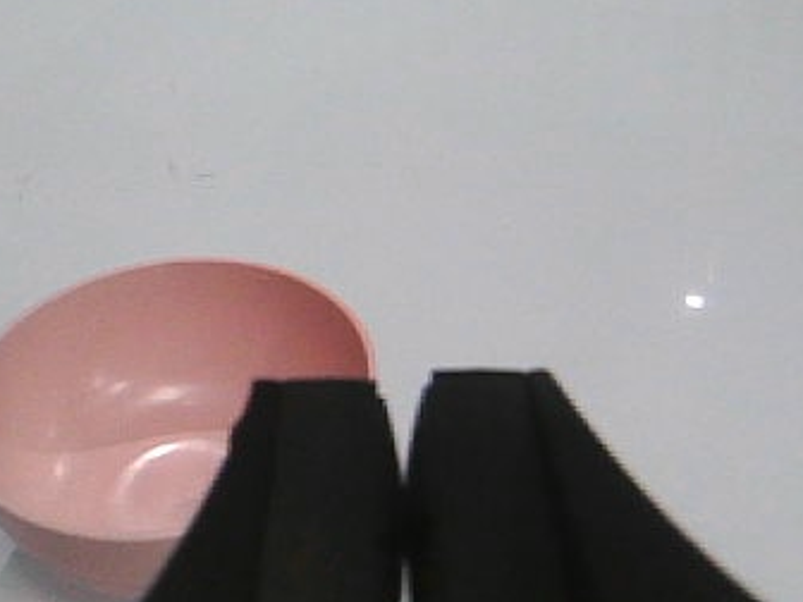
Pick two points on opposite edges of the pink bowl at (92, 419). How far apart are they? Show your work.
Actual span: about 13.1 cm
Opposite edges: (3, 527), (277, 271)
Span in pixels = sqrt((277 - 3)^2 + (527 - 271)^2) = 375 px
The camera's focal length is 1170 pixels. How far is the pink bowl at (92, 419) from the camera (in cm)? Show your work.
Depth = focal length * actual span / span in pixels = 1170 * 13.1 / 375 = 40.9 cm
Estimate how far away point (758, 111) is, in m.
0.656
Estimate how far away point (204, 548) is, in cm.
8.3
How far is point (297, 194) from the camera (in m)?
0.586
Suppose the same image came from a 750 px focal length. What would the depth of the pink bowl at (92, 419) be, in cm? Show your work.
Depth = focal length * actual span / span in pixels = 750 * 13.1 / 375 = 26.2 cm
